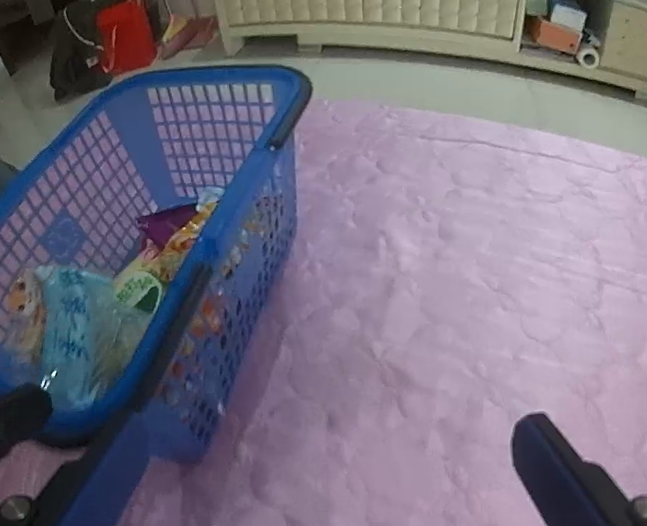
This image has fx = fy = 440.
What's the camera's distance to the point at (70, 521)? 6.1 cm.
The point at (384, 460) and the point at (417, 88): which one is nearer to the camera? The point at (384, 460).
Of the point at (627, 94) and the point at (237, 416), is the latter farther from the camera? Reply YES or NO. NO.
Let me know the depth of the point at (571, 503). 7.0 cm.
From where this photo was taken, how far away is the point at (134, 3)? 147.8 cm.
